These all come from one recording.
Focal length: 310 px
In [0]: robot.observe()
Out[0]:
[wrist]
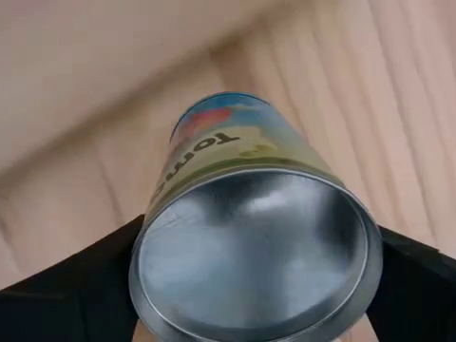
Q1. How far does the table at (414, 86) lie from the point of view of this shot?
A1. 27.7cm

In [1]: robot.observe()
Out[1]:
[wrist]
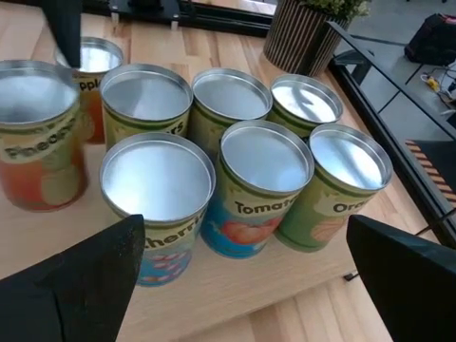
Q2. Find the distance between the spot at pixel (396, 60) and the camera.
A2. 279.9cm

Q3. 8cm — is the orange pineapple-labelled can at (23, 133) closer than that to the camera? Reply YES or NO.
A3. NO

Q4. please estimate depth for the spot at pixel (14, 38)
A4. 45.6cm

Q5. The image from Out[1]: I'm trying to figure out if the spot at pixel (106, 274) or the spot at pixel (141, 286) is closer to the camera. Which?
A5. the spot at pixel (106, 274)

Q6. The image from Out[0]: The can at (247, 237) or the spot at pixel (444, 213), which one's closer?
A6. the can at (247, 237)

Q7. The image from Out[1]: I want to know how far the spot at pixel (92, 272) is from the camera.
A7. 7.0cm

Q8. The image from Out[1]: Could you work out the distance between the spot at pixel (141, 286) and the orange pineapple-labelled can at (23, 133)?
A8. 13.7cm

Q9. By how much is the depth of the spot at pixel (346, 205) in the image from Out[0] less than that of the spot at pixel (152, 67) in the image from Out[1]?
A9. 16.3cm

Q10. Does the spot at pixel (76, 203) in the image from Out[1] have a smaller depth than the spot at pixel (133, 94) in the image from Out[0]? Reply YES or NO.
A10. NO

